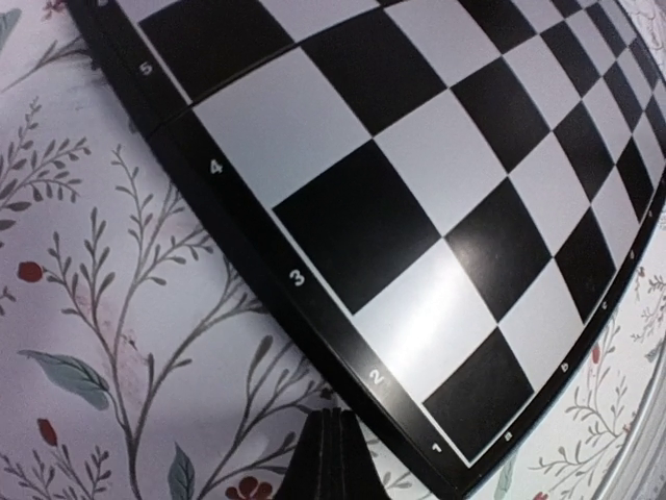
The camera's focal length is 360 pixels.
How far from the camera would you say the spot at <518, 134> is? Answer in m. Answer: Somewhere near 0.114 meters.
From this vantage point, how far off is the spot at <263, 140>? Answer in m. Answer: Approximately 0.090 meters.
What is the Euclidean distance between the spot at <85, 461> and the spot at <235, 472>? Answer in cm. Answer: Roughly 4.8 centimeters.
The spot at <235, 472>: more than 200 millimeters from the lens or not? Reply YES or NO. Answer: NO.
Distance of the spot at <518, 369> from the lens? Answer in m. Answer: Depth: 0.107 meters.
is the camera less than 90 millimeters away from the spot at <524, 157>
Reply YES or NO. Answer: NO.
